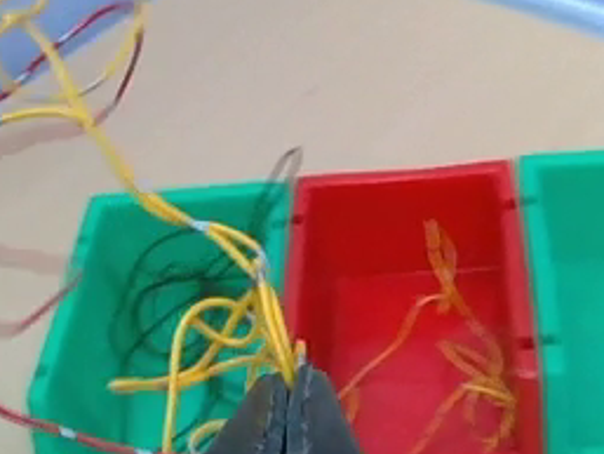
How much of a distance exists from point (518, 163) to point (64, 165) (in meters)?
0.35

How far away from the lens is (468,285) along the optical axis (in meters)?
0.54

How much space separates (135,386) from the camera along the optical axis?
51.9 cm

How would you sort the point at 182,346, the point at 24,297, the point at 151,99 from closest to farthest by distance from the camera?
the point at 182,346, the point at 24,297, the point at 151,99

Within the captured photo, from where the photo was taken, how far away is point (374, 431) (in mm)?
481

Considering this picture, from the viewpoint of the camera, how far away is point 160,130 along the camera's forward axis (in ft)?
2.30

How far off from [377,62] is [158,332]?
0.926 ft

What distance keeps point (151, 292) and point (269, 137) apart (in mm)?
168

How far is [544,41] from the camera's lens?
69.0 centimetres

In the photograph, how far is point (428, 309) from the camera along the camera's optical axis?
53.1 centimetres

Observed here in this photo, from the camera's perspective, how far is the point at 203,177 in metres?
0.65

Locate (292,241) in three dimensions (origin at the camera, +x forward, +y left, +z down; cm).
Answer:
(48.7, 0.5, 0.8)

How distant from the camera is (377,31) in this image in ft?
2.41

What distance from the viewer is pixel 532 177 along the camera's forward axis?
1.602 feet

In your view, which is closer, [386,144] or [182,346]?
[182,346]

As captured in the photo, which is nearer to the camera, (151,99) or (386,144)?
(386,144)

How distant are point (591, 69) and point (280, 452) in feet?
1.99

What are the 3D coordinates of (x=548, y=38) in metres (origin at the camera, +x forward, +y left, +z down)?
(0.691, -0.183, -0.139)

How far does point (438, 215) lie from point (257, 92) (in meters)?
0.24

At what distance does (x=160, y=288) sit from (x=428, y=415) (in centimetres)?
17.9

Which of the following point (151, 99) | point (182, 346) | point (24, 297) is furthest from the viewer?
point (151, 99)

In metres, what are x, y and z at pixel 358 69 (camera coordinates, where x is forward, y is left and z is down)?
(0.708, -0.043, -0.118)
